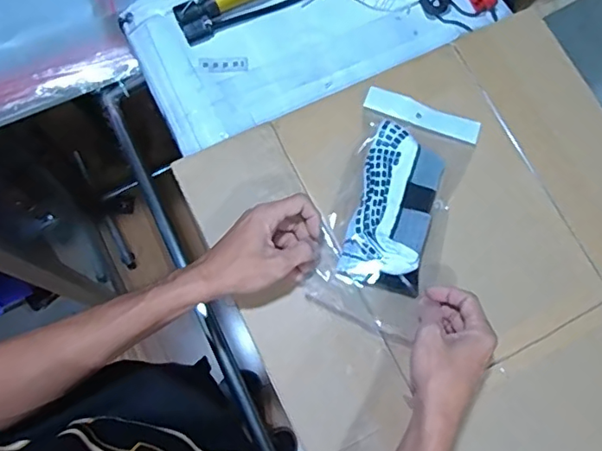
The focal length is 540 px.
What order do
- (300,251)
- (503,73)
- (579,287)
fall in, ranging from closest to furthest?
(300,251) → (579,287) → (503,73)

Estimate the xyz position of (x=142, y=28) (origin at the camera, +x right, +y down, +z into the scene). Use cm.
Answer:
(-19.6, -24.4, 66.1)

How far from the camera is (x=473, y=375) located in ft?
1.60

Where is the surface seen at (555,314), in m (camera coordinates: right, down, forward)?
(0.280, 0.097, 0.588)

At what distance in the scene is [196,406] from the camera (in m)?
0.57

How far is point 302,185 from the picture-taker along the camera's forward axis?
24.11 inches

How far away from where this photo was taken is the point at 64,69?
72.5 centimetres

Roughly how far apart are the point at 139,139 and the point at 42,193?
359 mm

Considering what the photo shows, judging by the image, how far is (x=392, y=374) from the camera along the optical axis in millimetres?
566

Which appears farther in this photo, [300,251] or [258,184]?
[258,184]

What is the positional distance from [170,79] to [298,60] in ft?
0.52

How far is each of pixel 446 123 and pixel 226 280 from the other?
0.32 m

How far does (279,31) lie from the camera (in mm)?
680

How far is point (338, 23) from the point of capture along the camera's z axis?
0.69 metres

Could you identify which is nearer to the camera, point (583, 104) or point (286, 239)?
point (286, 239)

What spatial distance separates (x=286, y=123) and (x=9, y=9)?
0.47 metres

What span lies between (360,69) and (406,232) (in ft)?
0.75

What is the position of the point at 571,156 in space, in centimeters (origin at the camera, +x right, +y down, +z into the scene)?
(32.1, -8.2, 63.6)

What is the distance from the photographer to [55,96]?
73.6 cm

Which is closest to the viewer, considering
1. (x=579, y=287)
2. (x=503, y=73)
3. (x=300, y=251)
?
(x=300, y=251)

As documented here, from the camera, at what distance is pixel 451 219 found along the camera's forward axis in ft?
2.03

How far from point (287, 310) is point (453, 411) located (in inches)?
7.76

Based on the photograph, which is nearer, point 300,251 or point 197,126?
point 300,251
